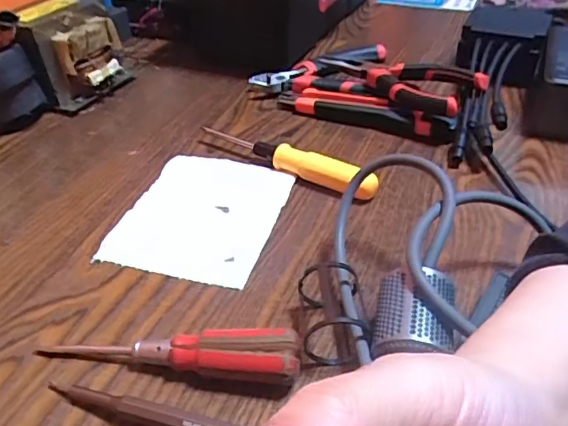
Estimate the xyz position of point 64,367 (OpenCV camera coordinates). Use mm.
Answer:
(-115, 81, 278)

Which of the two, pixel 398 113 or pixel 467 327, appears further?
pixel 398 113

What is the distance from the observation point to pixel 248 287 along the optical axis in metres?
0.320

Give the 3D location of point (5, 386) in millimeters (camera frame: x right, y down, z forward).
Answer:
(-143, 89, 270)

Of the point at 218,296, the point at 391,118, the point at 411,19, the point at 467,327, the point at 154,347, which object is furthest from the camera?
the point at 411,19

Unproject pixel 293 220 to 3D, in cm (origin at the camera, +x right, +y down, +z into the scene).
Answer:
(0.7, 0.5, 37.0)

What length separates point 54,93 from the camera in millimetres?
498

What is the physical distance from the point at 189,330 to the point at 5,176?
236 mm

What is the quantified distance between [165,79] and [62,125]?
0.120 metres

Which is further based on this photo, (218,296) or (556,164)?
(556,164)

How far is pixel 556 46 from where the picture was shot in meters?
0.458

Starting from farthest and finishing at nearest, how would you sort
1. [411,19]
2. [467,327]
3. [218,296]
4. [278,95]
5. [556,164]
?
[411,19] > [278,95] > [556,164] > [218,296] > [467,327]

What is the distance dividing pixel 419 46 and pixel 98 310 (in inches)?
17.73

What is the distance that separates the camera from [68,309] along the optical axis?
0.311 metres

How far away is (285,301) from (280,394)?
0.062 meters

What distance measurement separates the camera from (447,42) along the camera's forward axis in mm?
587

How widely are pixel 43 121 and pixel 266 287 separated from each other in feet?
0.973

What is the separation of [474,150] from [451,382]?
13.72 inches

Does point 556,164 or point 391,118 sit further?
point 391,118

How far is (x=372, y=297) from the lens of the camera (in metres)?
0.312

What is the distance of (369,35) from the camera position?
635 mm

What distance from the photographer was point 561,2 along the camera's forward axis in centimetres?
60.8

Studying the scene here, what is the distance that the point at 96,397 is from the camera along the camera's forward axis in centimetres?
25.6
